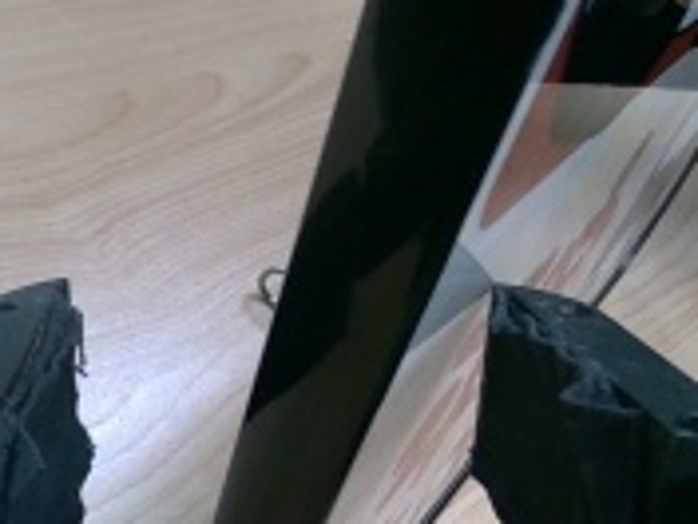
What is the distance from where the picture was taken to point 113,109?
28.1 cm

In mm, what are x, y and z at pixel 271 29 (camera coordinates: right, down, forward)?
(-32, -94, 357)

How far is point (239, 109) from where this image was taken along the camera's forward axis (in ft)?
1.035

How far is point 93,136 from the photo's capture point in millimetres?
269

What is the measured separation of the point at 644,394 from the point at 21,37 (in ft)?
0.831

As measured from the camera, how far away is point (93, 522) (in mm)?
195

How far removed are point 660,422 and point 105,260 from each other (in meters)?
0.192

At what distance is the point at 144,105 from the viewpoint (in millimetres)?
291

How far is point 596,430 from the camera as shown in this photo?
0.272 feet

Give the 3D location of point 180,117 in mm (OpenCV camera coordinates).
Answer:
(-59, -50, 297)

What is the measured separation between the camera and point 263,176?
0.988ft

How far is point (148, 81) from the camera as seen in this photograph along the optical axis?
298 millimetres

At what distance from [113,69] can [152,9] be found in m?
0.042

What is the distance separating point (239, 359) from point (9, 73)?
0.118 meters

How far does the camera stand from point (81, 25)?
0.976 feet

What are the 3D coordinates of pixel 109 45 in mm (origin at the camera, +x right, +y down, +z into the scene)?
(-84, -76, 299)
